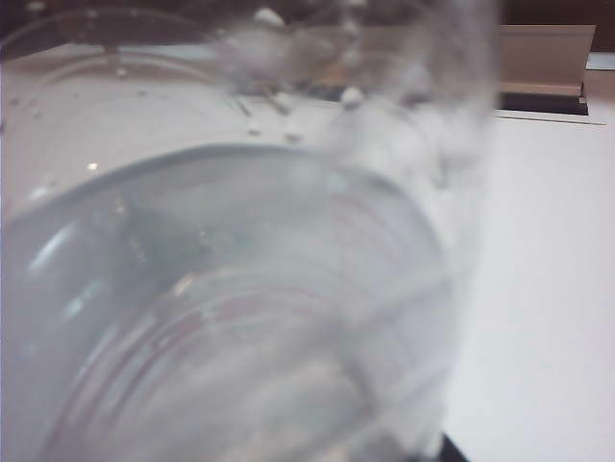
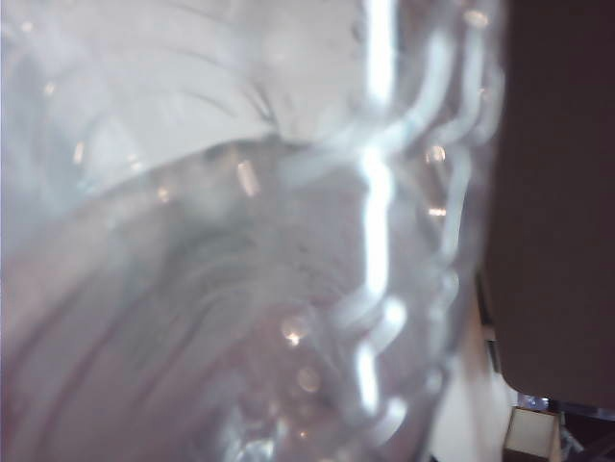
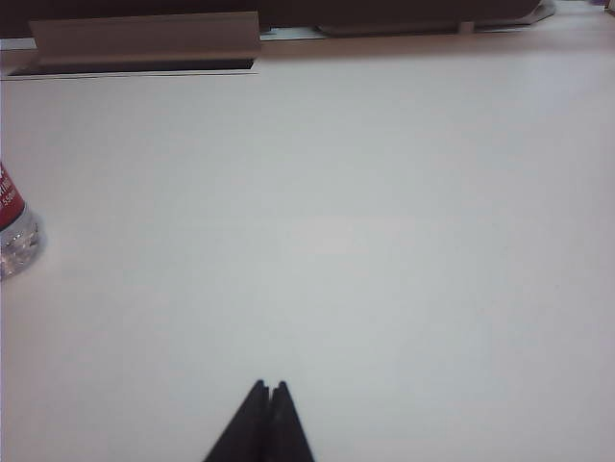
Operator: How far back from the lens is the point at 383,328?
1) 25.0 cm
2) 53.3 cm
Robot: 1)
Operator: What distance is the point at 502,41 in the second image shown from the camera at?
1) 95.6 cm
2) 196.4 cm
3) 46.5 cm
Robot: 3)
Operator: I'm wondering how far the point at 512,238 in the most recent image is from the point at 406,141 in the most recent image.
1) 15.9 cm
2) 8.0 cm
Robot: 1)
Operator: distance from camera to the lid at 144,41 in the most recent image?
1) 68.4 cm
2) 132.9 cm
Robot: 1)
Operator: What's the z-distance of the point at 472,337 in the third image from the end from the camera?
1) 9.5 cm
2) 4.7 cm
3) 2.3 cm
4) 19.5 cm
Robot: 4)
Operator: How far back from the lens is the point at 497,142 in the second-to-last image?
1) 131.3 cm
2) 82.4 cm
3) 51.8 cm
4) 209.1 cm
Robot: 3)
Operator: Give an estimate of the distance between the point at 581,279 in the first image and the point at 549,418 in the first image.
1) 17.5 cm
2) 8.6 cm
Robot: 2)
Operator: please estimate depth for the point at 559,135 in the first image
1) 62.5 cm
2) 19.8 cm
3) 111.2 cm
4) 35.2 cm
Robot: 4)
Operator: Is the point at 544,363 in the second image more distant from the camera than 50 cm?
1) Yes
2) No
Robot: 1)
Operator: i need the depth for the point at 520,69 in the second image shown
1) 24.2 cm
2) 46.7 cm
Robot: 2)
